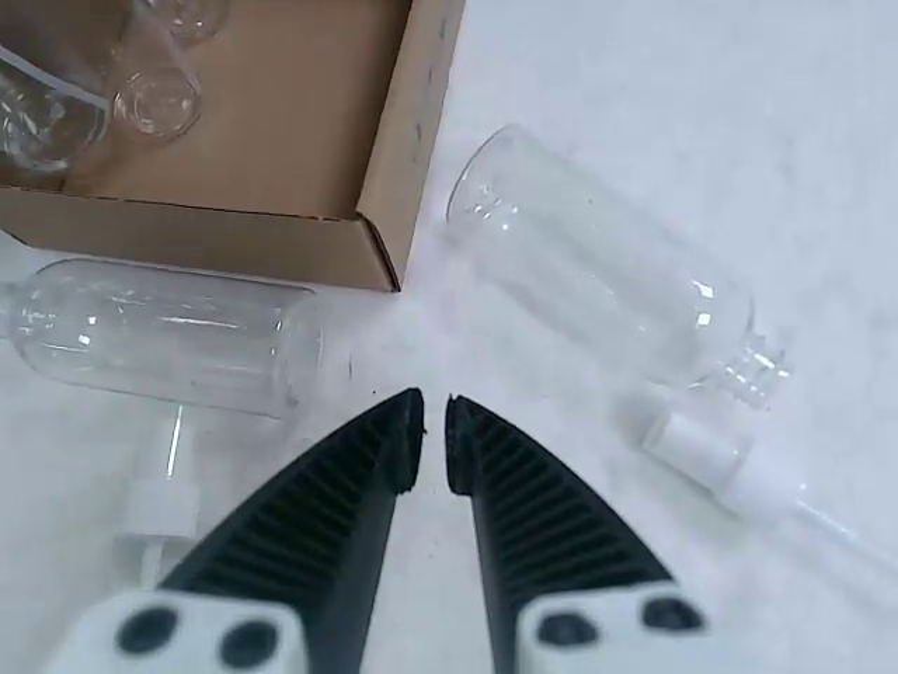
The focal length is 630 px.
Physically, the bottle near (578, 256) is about 0.129 m in length.
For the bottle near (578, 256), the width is 0.051 m.
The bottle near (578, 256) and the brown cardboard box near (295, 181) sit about 0.112 m from each other.
